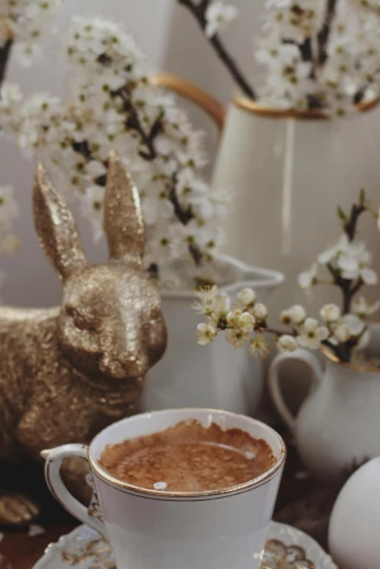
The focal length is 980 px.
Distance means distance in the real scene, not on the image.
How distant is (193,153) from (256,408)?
0.22 metres

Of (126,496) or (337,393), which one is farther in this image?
(337,393)

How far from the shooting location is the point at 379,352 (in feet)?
2.54

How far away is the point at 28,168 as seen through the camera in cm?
112

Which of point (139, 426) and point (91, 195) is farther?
point (91, 195)

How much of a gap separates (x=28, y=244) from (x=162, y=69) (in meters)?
0.27

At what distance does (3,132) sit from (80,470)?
0.30 meters

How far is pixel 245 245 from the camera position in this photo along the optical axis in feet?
2.80

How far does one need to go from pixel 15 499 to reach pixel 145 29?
64 cm

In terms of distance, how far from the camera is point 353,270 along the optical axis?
704mm

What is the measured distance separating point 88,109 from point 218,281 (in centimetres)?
18

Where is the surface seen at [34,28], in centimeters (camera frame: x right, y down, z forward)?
(-12, -21, 79)

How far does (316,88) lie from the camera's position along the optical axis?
2.72ft

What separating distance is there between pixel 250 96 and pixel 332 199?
0.12m

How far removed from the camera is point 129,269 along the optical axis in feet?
2.23

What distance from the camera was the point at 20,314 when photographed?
29.1 inches

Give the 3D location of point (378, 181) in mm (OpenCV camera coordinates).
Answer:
(162, -89, 843)

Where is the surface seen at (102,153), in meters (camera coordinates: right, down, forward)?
(-0.07, -0.10, 0.76)

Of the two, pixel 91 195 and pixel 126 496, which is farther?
pixel 91 195

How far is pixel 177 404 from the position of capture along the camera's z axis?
78cm

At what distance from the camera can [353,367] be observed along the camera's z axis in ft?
2.34
